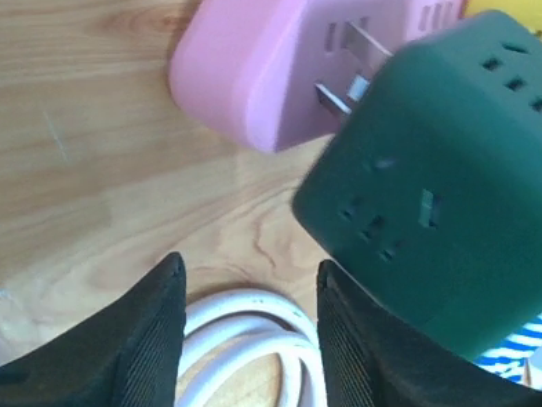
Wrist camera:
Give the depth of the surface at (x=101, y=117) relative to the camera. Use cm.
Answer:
It's roughly 14.7 centimeters from the lens.
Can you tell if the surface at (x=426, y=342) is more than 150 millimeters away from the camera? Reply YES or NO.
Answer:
NO.
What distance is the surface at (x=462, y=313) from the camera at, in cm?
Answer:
About 13.2 centimeters.
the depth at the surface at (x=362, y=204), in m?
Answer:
0.137 meters from the camera.
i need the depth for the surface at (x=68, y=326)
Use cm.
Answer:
15.8 centimeters.
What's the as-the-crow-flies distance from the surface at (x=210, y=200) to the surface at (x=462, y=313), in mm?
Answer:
I'd say 82 millimeters.
